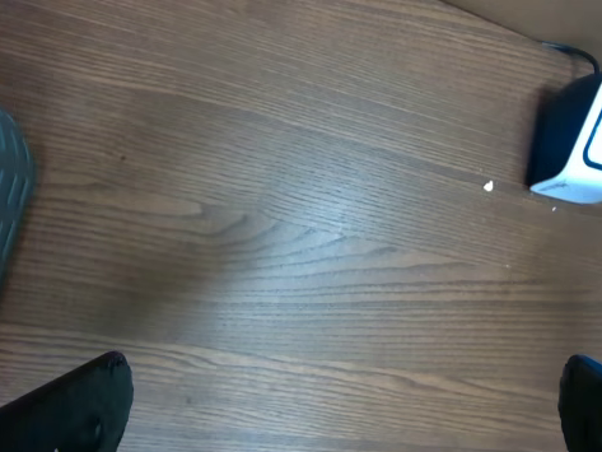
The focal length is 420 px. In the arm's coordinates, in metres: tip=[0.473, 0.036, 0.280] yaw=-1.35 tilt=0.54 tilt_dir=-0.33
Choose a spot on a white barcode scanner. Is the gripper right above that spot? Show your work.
White barcode scanner: at (600, 125)
Going straight down, the gripper lands at: (242, 268)
Error right in the image ≈ 0.317 m
Error up in the image ≈ 0.136 m
Image right, in the arm's axes = (cos(yaw), sin(yaw)) = (cos(-1.35), sin(-1.35)) = (0.219, -0.976)
Image up, in the arm's axes = (-sin(yaw), cos(yaw)) = (0.976, 0.219)
Move = error right * image right + error up * image up = 0.317 * (0.219, -0.976) + 0.136 * (0.976, 0.219) = (0.202, -0.280) m
Goal = tip + move = (0.473, 0.036) + (0.202, -0.280) = (0.675, -0.244) m
Length of the move = sqrt(0.202^2 + (-0.280)^2) = 0.345 m
Lined up (within 0.02 m)? 0.345 >= 0.02, so no
